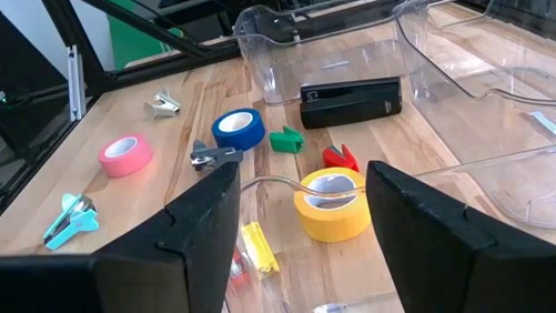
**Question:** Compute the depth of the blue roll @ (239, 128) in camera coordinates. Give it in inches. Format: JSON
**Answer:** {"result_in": 17.2}

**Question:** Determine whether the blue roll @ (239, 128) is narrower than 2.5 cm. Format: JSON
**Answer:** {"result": false}

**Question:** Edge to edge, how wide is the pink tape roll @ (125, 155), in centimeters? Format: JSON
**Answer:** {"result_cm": 5.9}

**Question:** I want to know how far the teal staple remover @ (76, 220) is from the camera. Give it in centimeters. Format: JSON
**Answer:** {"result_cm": 35.6}

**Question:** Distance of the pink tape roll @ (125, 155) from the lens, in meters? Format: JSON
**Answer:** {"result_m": 0.432}

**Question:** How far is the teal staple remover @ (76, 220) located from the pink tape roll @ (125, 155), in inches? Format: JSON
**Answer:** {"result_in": 3.8}

